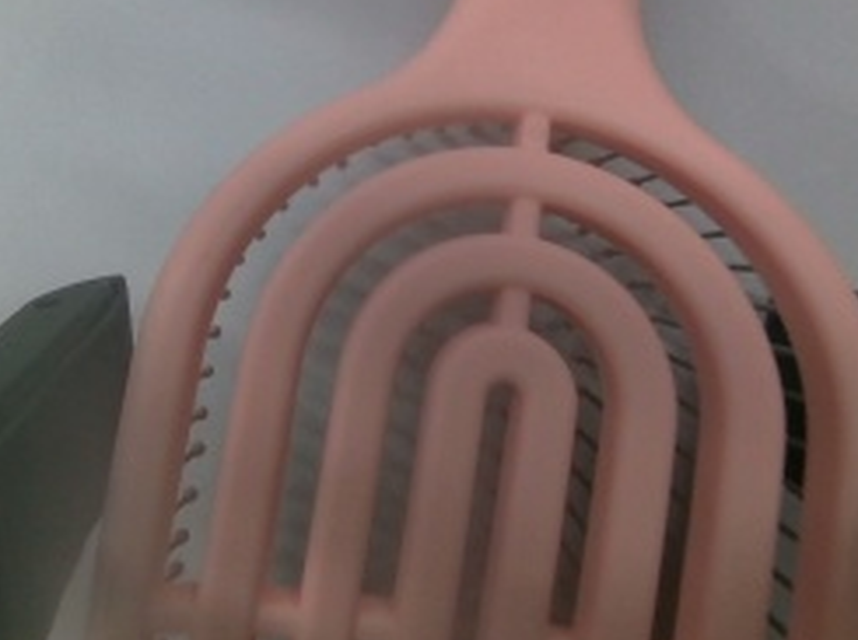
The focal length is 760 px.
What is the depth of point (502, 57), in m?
0.084
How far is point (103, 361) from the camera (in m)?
0.078
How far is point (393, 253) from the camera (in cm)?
7.3
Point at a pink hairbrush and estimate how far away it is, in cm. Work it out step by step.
Position in the image: (460, 494)
Edges: (166, 265), (835, 265)
Size in pixels = 835 - 166 = 669 px
Actual size ≈ 6.1 cm
Depth = focal length × actual size / size in pixels = 760 × 6.1 / 669 = 6.9 cm
